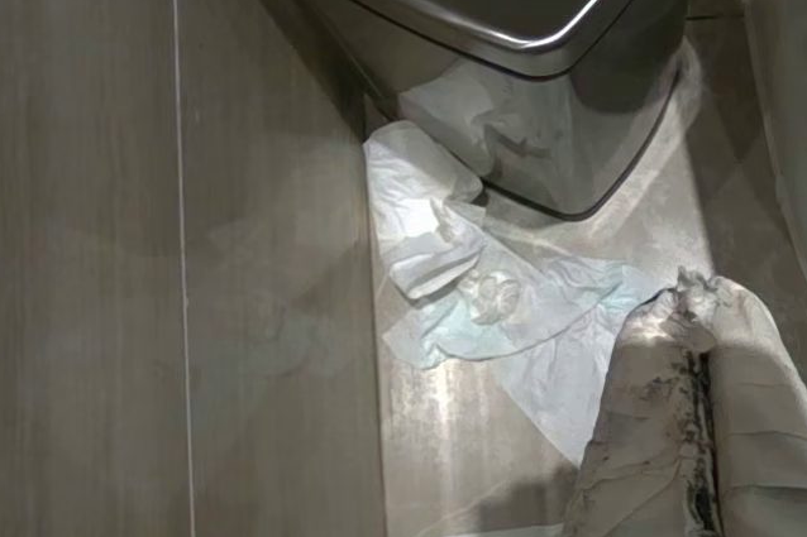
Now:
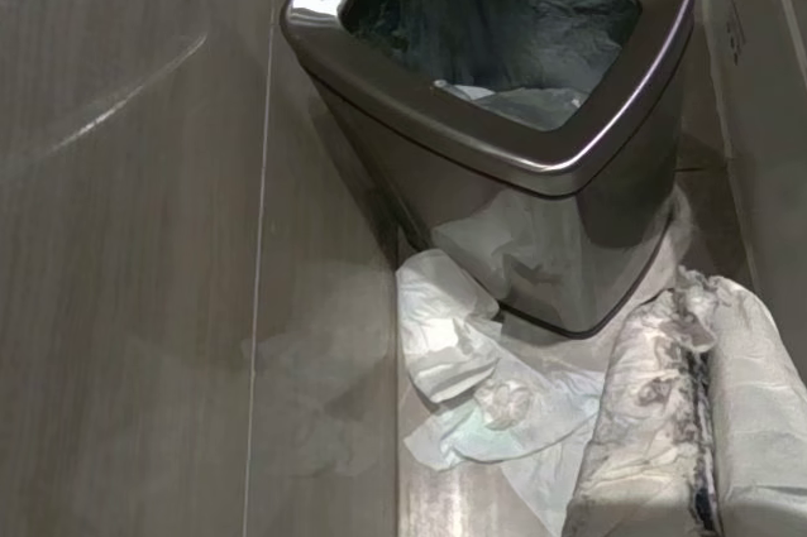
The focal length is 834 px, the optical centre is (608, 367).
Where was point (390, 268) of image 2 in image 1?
[355, 141]
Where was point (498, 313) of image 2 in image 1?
[482, 193]
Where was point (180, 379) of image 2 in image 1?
[83, 328]
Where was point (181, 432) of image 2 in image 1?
[92, 391]
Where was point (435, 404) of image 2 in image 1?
[414, 299]
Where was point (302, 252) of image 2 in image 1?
[241, 137]
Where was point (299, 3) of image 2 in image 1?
out of view
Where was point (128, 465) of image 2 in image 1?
[19, 449]
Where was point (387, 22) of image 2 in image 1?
out of view
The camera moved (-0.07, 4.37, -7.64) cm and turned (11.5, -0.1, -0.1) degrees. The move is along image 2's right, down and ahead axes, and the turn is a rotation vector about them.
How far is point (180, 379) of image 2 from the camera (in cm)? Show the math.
In image 1: (83, 328)
Lens distortion: small
Corrected for the turn = (83, 328) rotated by (-11.5, 0.1, 0.1) degrees = (79, 495)
Disparity in y = 495 - 379 = 116 px
Pixels from centre = 495 - 367 = 128 px
Depth = (focal length * move down - pixels from centre * move ahead) / disparity = (834 * 4.37 - 128 * (-7.64)) / 116 = (3644.58 - (-977.92)) / 116 = 4622.5 / 116 = 39.8 cm
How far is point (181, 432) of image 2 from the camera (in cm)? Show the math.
In image 1: (92, 391)
Lens distortion: small
Corrected for the turn = (92, 391) rotated by (-11.5, 0.1, 0.1) degrees = (80, 561)
Disparity in y = 561 - 432 = 129 px
Pixels from centre = 561 - 367 = 194 px
Depth = (focal length * move down - pixels from centre * move ahead) / disparity = (834 * 4.37 - 194 * (-7.64)) / 129 = (3644.58 - (-1482.16)) / 129 = 5126.74 / 129 = 39.7 cm
